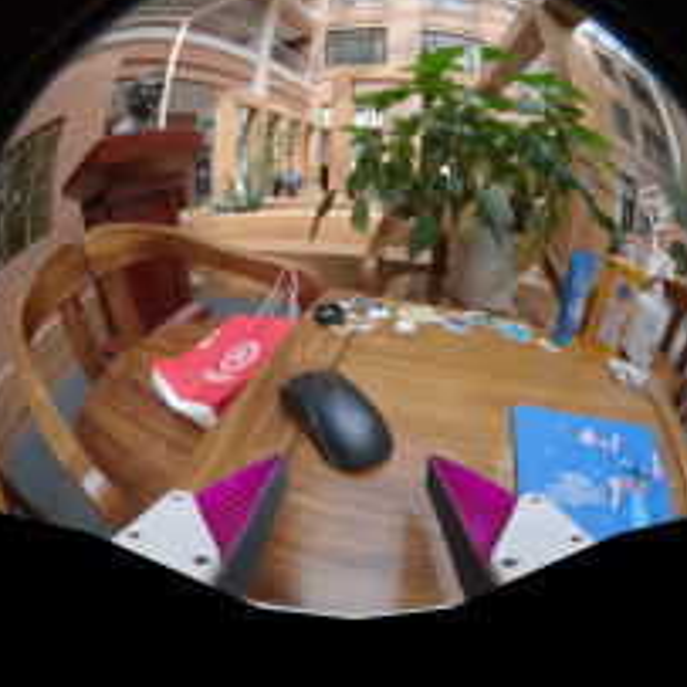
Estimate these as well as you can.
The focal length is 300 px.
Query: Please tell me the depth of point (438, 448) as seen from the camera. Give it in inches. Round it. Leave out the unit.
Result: 9
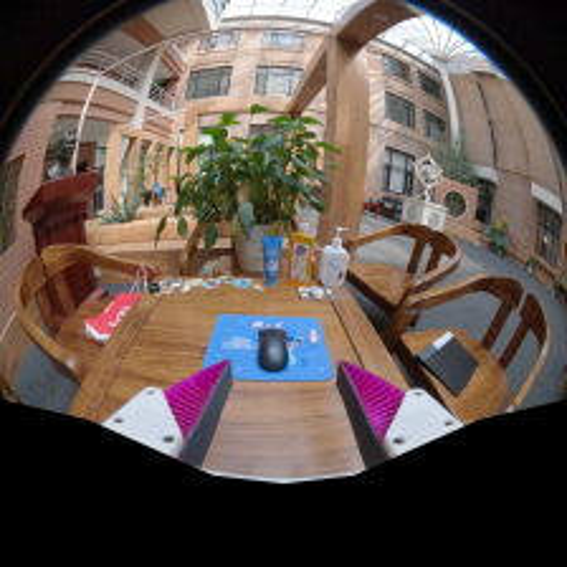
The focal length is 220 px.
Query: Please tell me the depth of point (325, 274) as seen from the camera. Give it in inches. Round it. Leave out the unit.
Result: 28
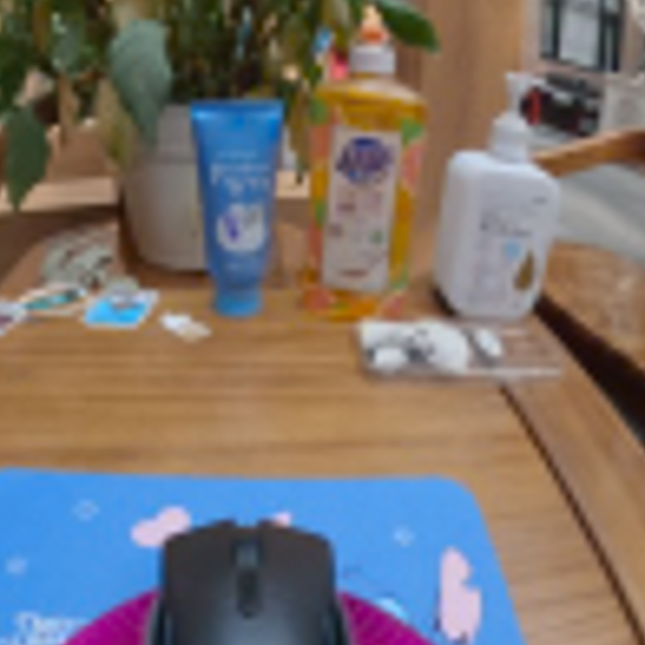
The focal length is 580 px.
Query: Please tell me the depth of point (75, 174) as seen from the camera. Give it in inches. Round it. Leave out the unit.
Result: 61
